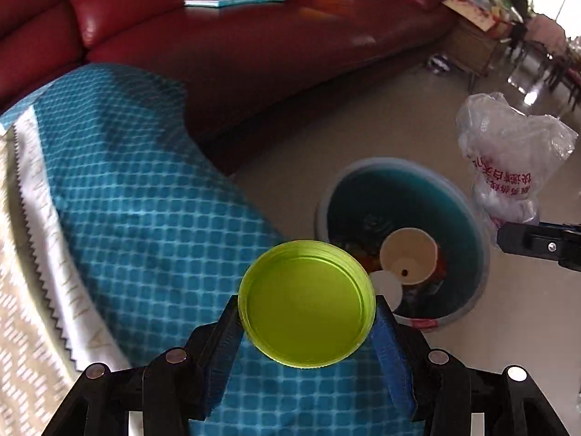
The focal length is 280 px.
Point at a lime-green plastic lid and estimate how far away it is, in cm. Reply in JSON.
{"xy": [307, 304], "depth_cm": 12.2}
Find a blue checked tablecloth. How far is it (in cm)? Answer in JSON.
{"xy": [128, 182], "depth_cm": 20.7}
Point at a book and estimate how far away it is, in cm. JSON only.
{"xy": [231, 1], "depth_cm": 62.0}
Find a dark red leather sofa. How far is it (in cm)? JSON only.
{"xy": [220, 48], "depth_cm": 50.6}
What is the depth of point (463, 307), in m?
0.278
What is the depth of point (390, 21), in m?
0.835
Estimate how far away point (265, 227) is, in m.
0.217
